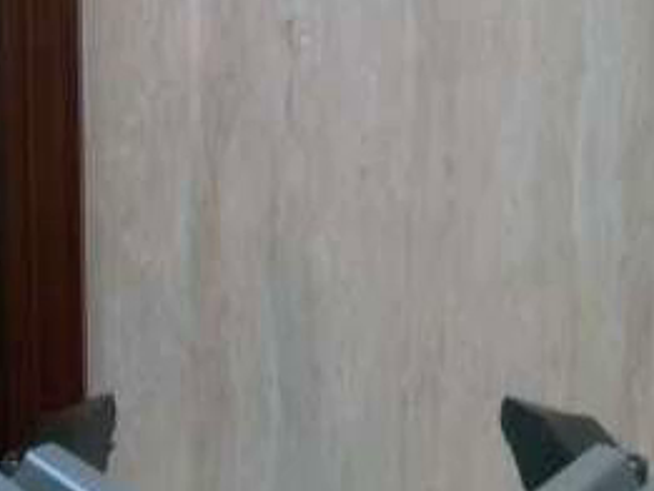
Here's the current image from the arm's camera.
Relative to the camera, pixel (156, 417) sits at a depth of 604 millimeters.
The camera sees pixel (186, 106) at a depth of 578 millimeters.
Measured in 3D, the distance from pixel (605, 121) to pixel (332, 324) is 231 millimeters.
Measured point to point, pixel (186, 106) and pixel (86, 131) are 73 millimeters apart.
